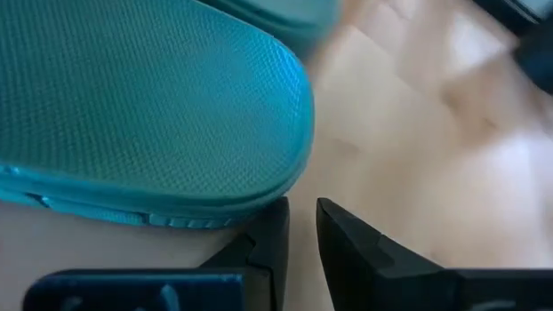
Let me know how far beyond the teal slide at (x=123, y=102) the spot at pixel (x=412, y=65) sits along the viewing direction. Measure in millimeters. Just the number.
149

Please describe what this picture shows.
The picture shows a close view of a teal object with a textured top and rounded end, with part of another teal object behind it, above a pale brown surface, and black gripper fingers at the bottom edge.

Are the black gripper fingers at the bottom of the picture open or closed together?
Open, with a gap between them.

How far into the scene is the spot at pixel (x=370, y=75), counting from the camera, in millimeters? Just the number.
199

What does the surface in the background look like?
It is a smooth, pale brown surface with bright, blurry reflections of light.

